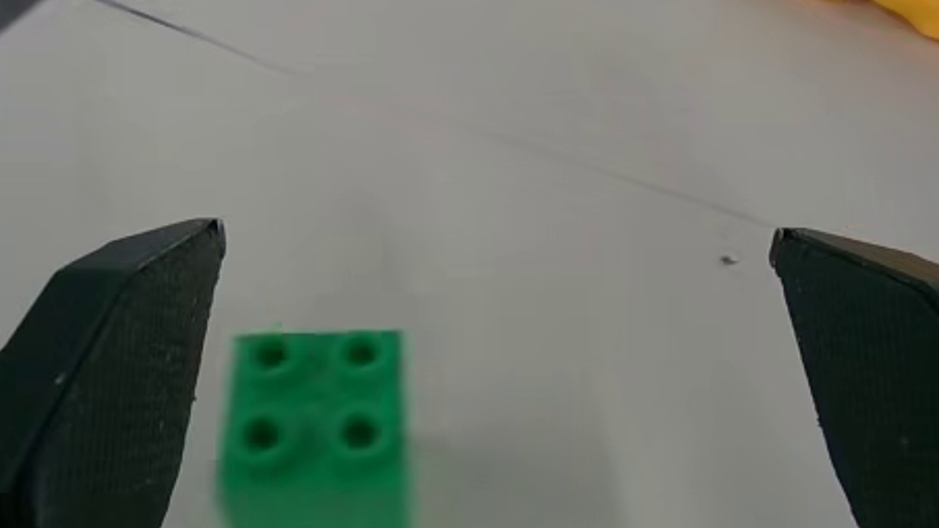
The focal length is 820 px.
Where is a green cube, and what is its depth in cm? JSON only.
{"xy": [311, 468], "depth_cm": 12.7}
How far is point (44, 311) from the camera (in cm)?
7.0
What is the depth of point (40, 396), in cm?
6.2
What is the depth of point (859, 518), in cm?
8.1
